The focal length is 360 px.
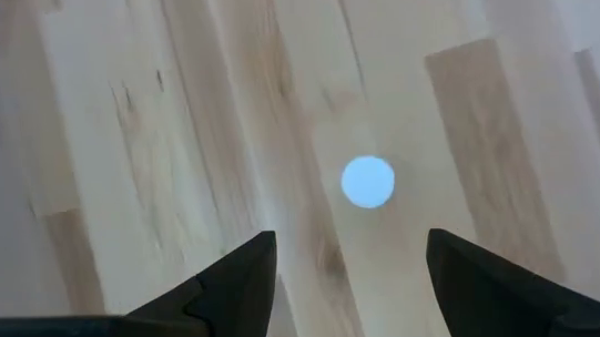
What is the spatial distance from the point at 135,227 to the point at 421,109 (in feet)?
0.710

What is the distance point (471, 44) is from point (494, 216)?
11.4 centimetres

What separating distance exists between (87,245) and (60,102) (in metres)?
0.109

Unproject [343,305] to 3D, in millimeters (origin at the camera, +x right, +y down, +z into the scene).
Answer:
(29, 91, 234)

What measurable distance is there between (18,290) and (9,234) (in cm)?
4.3

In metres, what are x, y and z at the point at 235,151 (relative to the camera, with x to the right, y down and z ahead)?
(-0.045, -0.012, 0.254)

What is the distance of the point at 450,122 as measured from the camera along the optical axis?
9.16 inches

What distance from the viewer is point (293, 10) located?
0.256m

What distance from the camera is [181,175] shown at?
25.9 centimetres

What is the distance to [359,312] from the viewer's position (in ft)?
0.761

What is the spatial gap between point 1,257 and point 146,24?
0.674 feet

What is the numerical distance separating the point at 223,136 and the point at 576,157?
233mm

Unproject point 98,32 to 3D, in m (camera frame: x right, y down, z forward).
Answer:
(-0.150, -0.101, 0.278)

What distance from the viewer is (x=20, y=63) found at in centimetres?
28.6

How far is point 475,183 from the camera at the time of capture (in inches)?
8.94

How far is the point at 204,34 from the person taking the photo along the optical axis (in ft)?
0.868

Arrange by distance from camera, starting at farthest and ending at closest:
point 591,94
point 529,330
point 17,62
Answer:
point 17,62
point 591,94
point 529,330

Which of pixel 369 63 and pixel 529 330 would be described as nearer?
pixel 529 330

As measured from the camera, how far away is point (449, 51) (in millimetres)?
236

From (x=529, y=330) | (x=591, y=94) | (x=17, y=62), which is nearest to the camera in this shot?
(x=529, y=330)

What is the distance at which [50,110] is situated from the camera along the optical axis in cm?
27.9

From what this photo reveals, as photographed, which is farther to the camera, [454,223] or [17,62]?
[17,62]

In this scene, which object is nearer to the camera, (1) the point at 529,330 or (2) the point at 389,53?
(1) the point at 529,330
